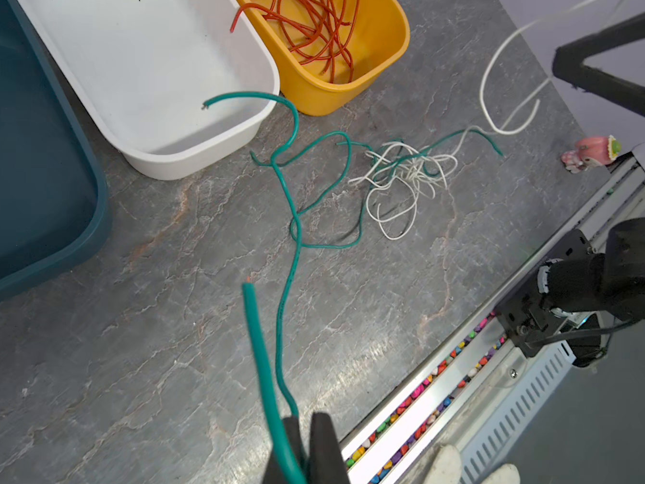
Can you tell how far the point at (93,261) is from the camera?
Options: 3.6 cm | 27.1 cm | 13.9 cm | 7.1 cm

27.1 cm

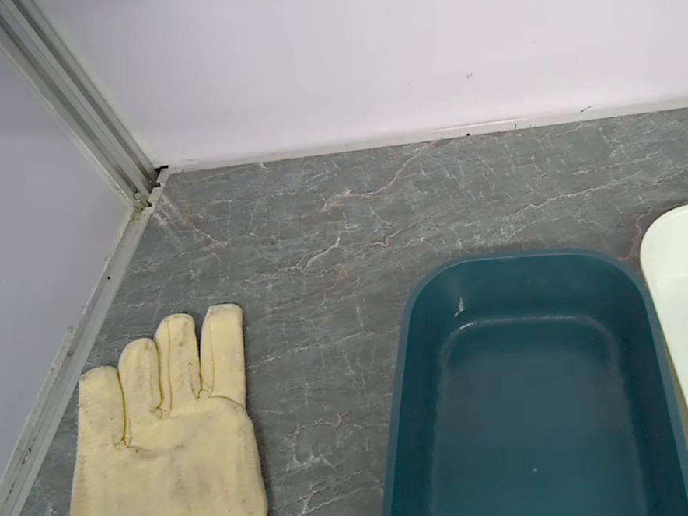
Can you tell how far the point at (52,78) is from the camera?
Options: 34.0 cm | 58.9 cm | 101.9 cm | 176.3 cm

58.9 cm

